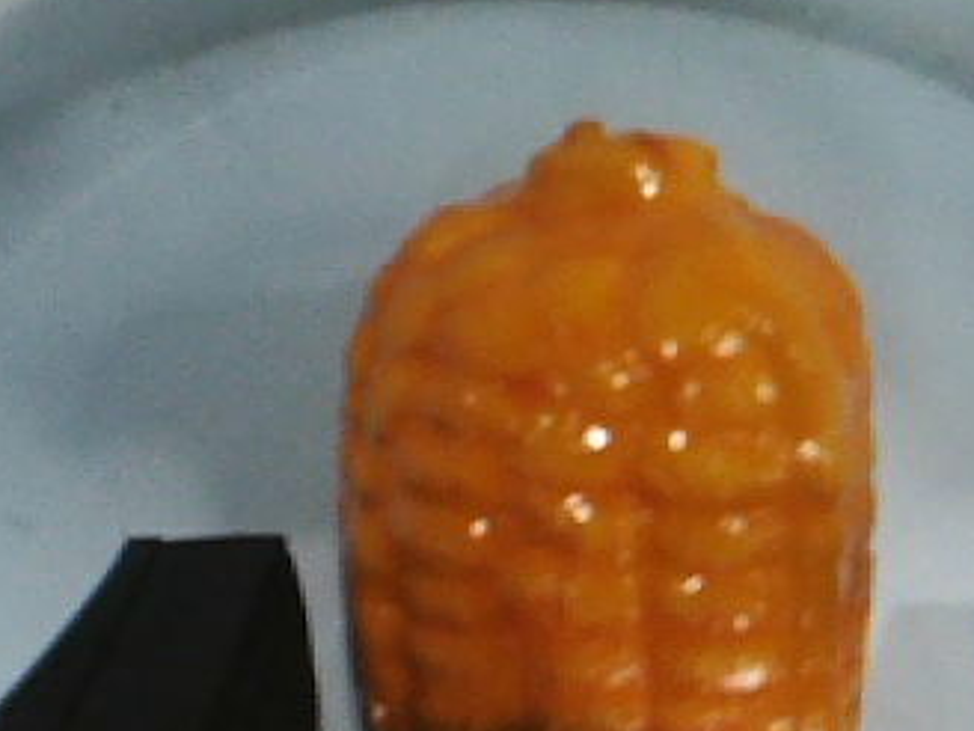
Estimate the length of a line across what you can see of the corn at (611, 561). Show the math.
Actual span ≈ 4.0 cm
Edge pixels: (348, 561), (868, 561)
Span in pixels = 868 - 348 = 520 px
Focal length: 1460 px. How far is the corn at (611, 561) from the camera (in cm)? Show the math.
Depth = focal length × actual span / span in pixels = 1460 × 4.0 / 520 = 11.2 cm
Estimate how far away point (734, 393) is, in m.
0.11
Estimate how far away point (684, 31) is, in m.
0.14
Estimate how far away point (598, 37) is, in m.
0.14
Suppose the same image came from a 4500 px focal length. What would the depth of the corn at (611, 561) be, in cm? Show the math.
Depth = focal length × actual span / span in pixels = 4500 × 4.0 / 520 = 34.6 cm
